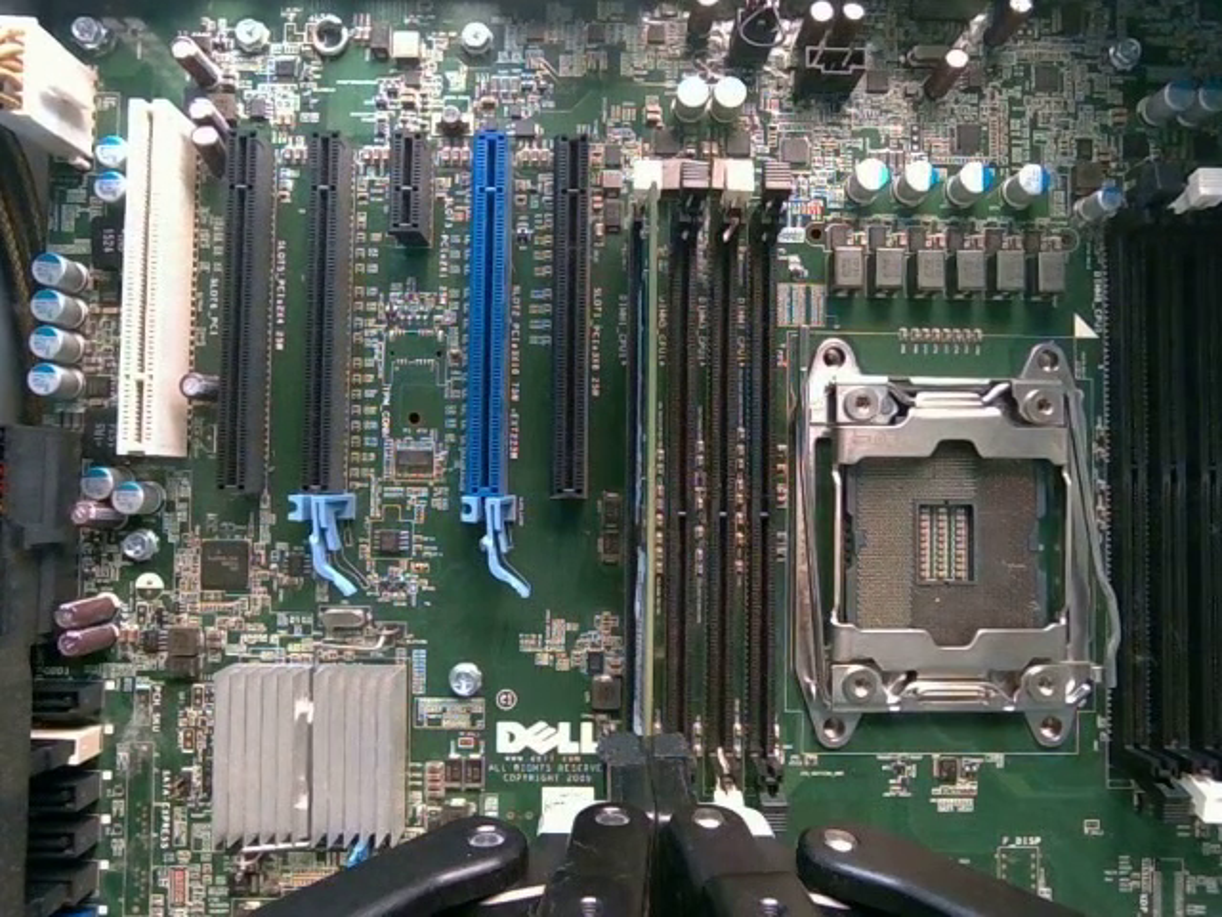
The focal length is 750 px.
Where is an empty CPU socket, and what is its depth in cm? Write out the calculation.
Position in the image: (949, 539)
Opposite edges: (946, 379), (946, 711)
Span in the image = 711 − 379 = 332 px
True span ≈ 8.4 cm
Depth = focal length × true span ÷ span in the image = 750 × 8.4 ÷ 332 = 19.0 cm
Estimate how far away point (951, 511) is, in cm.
19.1
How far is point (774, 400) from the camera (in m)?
0.192
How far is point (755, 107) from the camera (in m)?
0.197
